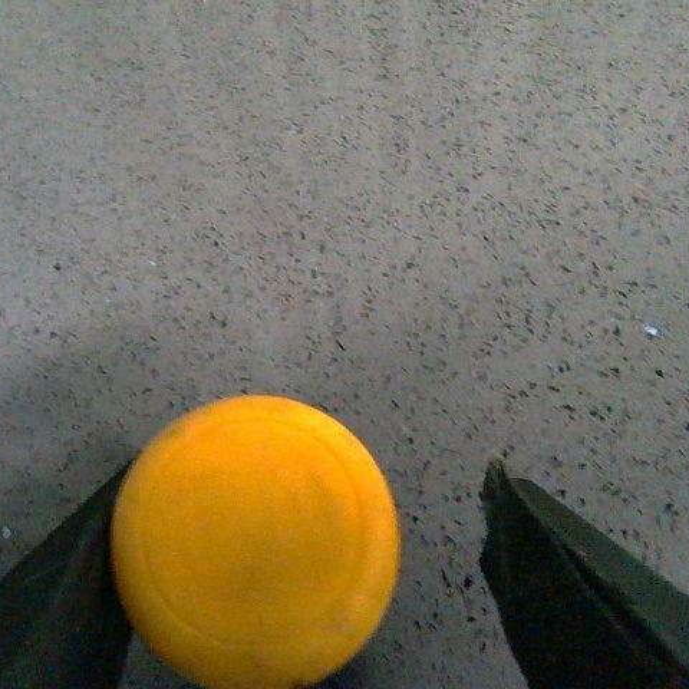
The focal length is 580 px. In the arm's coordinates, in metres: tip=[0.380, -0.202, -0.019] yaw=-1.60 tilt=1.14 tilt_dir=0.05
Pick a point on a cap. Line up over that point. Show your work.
Cap: at (254, 537)
Where the gripper would land: (313, 473)
Gap right in the image ~ -0.006 m
Gap up in the image ~ -0.018 m
Image right, in the arm's axes = (cos(yaw), sin(yaw)) = (cos(-1.60), sin(-1.60)) = (-0.029, -1.000)
Image up, in the arm's axes = (-sin(yaw), cos(yaw)) = (1.000, -0.029)
Move = gap right * image right + gap up * image up = -0.006 * (-0.029, -1.000) + (-0.018) * (1.000, -0.029) = (-0.018, 0.007) m
Goal = tip + move = (0.380, -0.202) + (-0.018, 0.007) = (0.362, -0.195) m
Length of the move = sqrt((-0.018)**2 + 0.007**2) = 0.019 m
Lined up before the move (within 0.02 m)? 0.019 < 0.02, so yes
